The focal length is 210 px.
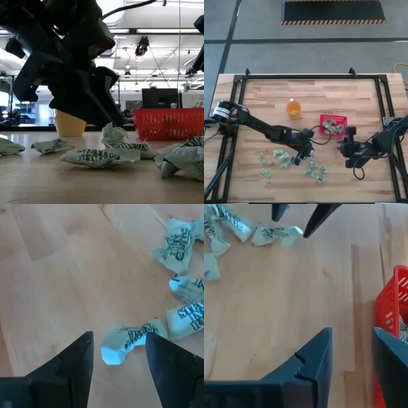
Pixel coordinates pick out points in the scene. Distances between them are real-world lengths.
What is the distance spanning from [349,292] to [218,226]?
149mm

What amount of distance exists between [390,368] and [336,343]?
14.0 cm

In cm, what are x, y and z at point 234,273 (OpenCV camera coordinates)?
(-6.8, -3.2, 21.7)

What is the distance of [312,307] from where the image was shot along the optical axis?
0.738 ft

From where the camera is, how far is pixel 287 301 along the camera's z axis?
0.724 ft

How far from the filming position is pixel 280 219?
0.823ft

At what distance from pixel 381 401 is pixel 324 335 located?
0.468 ft

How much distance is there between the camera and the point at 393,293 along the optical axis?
0.191m

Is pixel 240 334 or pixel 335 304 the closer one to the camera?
pixel 240 334

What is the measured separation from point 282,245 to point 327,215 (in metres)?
0.065

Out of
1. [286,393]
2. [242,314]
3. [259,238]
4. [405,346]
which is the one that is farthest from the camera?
[259,238]

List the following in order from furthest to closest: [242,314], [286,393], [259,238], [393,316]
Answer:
[259,238] > [242,314] > [393,316] > [286,393]

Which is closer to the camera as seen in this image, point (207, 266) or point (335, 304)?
point (207, 266)

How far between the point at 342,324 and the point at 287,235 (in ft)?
0.353

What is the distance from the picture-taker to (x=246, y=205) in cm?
24.5

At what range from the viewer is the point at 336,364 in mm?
211

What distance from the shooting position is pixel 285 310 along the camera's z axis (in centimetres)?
21.7

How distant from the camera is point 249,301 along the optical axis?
21.2cm

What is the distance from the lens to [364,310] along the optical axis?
0.782 ft

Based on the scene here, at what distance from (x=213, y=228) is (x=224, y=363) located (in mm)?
123

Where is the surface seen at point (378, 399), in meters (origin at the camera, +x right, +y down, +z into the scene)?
(0.071, 0.092, 0.200)

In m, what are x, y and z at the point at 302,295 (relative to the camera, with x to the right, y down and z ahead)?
(-0.003, -0.011, 0.227)

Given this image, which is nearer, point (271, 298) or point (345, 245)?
point (271, 298)
